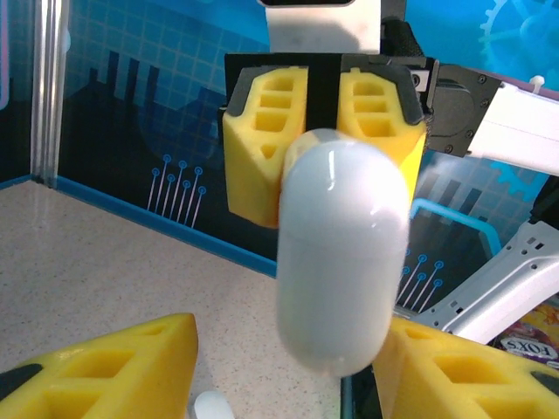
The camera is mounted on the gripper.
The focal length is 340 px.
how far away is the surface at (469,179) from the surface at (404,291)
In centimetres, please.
It comes to 26.7 cm.
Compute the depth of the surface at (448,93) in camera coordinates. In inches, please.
Close to 8.4 in.
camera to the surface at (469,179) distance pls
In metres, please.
The depth is 0.624 m.
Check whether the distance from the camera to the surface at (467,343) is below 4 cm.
no
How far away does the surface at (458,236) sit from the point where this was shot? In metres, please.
Roughly 0.664 m from the viewpoint.
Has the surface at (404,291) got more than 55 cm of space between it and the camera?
yes
